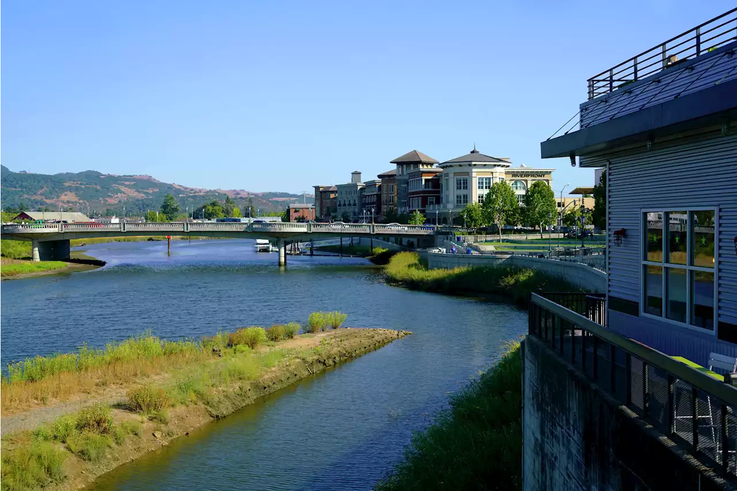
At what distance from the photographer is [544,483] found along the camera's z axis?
1074 centimetres

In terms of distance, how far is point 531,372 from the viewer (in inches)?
490

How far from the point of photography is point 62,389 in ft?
69.5

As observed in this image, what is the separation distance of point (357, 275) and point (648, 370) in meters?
65.3

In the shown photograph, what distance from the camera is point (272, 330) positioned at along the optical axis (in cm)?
3195

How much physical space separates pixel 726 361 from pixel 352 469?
10.8 metres

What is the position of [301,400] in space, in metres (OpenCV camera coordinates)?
(-2.21, 5.15, 23.81)

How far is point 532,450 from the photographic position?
1178cm

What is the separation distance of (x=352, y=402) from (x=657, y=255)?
13.4 m

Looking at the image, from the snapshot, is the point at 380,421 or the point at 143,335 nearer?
the point at 380,421

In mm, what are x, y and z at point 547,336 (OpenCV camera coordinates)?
(2971, 1512, 11898)

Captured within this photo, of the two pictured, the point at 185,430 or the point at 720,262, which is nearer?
the point at 720,262

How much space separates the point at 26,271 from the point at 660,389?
252ft

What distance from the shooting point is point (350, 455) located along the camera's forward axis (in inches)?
743

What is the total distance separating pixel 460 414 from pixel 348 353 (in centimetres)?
1299

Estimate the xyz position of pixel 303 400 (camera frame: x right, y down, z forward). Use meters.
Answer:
(-2.15, 5.15, 23.81)

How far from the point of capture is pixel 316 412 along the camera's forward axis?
883 inches

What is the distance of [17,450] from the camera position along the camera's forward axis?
16.0 metres

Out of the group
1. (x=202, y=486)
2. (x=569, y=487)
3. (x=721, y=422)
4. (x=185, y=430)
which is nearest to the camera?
(x=721, y=422)

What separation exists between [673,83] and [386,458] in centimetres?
1133

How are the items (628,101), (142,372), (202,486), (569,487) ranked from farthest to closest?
1. (142,372)
2. (202,486)
3. (628,101)
4. (569,487)

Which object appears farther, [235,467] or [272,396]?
[272,396]

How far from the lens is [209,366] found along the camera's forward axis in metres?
24.9
